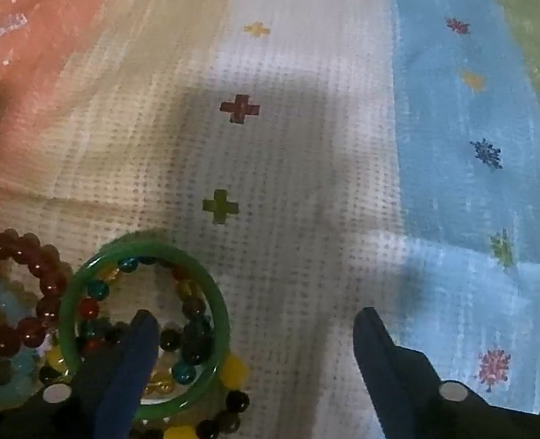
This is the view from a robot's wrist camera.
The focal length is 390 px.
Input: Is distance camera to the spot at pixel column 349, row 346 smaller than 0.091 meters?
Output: no
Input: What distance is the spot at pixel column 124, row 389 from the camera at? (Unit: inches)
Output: 3.3 inches
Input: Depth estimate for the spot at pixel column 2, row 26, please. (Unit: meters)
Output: 0.210 meters
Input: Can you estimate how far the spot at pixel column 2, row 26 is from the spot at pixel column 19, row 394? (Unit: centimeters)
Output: 25.4 centimeters
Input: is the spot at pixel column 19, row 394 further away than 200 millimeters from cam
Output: no
